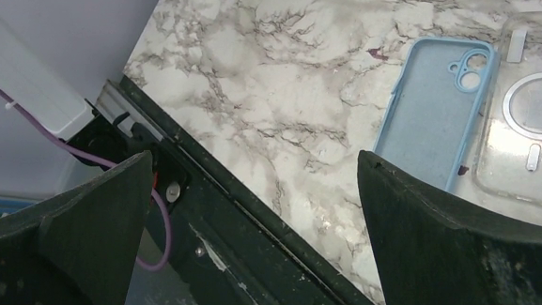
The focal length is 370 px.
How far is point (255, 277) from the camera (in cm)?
40.8
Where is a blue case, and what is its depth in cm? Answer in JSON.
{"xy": [432, 111], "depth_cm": 33.7}
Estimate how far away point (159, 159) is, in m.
0.57
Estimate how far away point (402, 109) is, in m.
0.36
